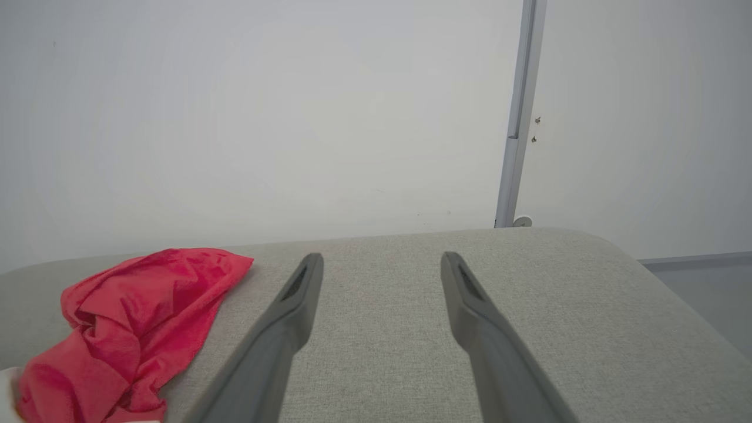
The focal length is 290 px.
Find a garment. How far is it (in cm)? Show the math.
Pixel: (139, 310)
Edge pixels: (61, 295), (185, 367)
Size in pixels = √((185 - 61)² + (367 - 295)²) = 143 px
Physical size ≈ 13.3 cm
Distance from the camera = focal length · physical size / size in pixels = 290 · 13.3 / 143 = 27.0 cm
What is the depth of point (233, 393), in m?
0.060
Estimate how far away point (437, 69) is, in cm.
50.2
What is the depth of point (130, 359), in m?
0.241
